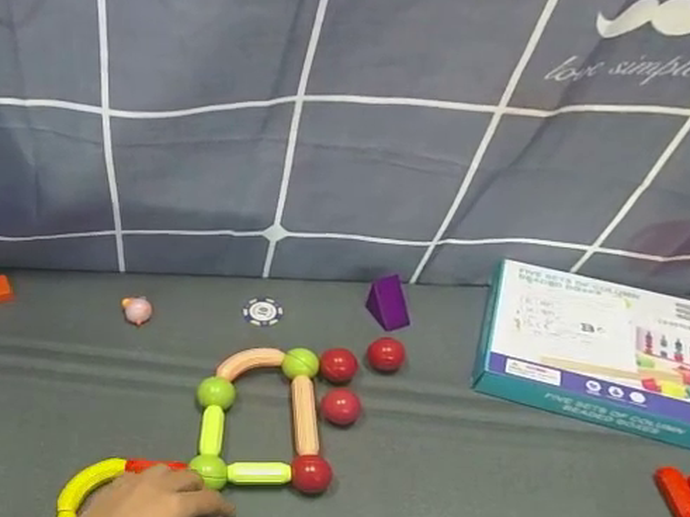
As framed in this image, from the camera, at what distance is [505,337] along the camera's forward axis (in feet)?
2.117

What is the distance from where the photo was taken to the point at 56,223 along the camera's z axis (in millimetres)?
598

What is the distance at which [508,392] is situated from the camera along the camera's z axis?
629 mm

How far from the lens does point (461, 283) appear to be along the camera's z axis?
750 millimetres

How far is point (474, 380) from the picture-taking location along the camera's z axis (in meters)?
0.640

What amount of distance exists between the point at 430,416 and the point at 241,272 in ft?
0.843

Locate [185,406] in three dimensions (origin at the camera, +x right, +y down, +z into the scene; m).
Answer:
(-0.141, 0.147, 0.559)

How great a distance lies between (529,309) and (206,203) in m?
0.331

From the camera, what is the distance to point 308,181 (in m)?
0.614

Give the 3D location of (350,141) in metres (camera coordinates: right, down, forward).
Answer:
(0.002, -0.110, 0.587)

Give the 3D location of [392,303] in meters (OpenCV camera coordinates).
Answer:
(0.046, 0.050, 0.678)

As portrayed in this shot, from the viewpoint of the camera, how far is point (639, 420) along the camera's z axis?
2.025ft

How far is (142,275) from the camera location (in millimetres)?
680

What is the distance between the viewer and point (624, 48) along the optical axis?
0.553m
